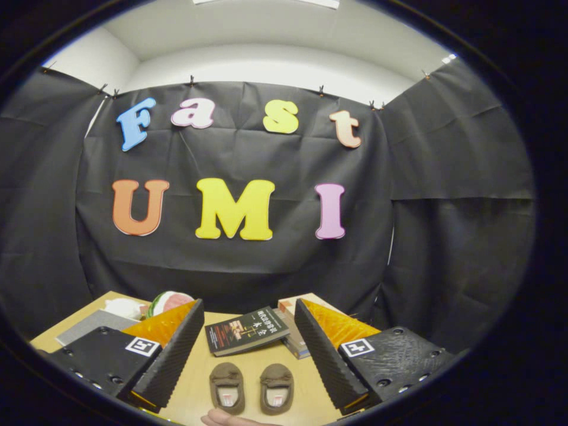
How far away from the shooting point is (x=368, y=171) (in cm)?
101.4

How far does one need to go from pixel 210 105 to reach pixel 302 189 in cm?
71.4

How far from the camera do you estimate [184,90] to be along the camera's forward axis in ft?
2.541

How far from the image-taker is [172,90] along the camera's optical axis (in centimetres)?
75.4

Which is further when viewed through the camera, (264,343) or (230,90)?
(230,90)

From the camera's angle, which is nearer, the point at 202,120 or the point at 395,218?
the point at 202,120

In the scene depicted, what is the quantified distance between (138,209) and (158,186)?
16.9 centimetres

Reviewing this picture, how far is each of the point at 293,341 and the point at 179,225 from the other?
0.715 m

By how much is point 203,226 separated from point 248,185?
29.6cm

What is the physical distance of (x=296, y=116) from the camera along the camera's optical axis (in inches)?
36.73

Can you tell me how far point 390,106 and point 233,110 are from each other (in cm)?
102.0

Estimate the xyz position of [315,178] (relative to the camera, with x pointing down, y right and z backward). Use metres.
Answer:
(-0.198, 0.159, -0.937)

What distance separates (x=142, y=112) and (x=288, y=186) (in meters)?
0.982

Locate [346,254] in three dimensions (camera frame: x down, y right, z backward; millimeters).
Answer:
(247, 335, -950)

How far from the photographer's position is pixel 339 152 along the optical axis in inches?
38.73

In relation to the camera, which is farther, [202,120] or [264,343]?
[202,120]

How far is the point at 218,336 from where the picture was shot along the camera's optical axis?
1.502ft

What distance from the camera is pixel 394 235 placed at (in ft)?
3.215

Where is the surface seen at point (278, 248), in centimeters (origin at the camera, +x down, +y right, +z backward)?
(18.8, -2.3, -86.4)

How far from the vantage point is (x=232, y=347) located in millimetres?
410

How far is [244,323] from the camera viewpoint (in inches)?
20.72
